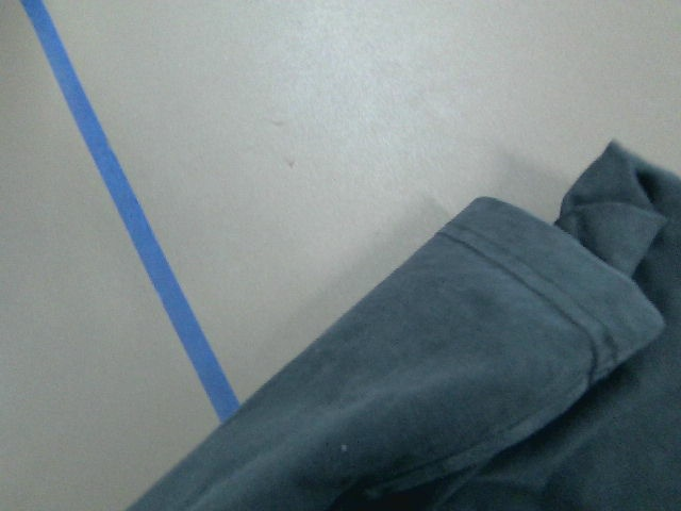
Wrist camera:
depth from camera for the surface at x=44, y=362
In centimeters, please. 20.8 cm.
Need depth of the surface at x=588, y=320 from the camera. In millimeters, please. It's about 168 mm away.
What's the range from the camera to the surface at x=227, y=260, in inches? Depth: 8.3 in.
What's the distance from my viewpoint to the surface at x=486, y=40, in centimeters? 23.0 cm from the camera.
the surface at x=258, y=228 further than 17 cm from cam yep
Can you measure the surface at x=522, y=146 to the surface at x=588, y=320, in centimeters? 8.4 cm or so.
